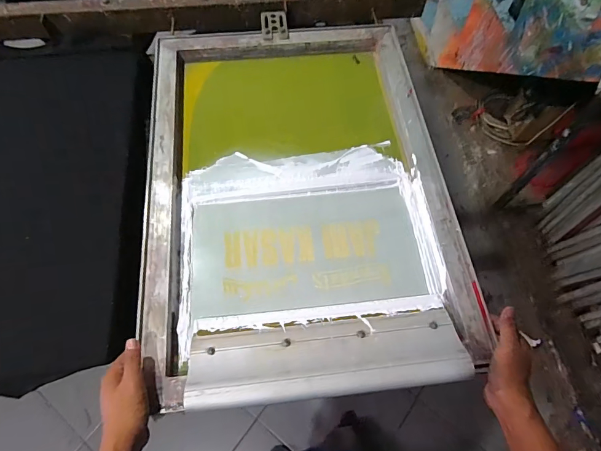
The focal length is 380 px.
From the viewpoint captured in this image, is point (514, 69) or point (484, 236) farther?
point (484, 236)

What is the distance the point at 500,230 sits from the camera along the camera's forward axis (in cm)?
154.6

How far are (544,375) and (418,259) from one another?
3.643 feet

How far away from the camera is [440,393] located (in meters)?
1.265

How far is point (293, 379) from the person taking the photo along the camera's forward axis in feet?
1.539

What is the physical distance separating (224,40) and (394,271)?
1.803ft

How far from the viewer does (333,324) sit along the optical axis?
52.6 cm

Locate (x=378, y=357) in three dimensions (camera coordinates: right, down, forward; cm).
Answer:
(9.8, 16.6, 48.3)

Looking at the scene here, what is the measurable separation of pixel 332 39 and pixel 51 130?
64.5 centimetres

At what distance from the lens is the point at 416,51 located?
2.056m

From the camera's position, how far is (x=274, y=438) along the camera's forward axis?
4.194 ft

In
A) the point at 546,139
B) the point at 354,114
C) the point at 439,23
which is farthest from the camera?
the point at 439,23

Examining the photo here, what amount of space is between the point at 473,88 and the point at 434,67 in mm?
274

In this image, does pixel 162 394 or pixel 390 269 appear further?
pixel 390 269

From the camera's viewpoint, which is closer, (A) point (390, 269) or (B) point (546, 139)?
(A) point (390, 269)

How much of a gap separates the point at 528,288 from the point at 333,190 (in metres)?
1.178

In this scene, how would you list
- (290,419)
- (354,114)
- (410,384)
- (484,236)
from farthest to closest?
1. (484,236)
2. (290,419)
3. (354,114)
4. (410,384)

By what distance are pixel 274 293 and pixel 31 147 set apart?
0.649m

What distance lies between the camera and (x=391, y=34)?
2.544ft

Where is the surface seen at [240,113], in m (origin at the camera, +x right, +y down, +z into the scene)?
(-0.114, -0.213, 0.732)

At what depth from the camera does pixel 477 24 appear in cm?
152.4

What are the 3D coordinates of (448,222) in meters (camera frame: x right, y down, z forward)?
(0.229, -0.004, 0.596)

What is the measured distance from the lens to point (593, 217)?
126.3 cm
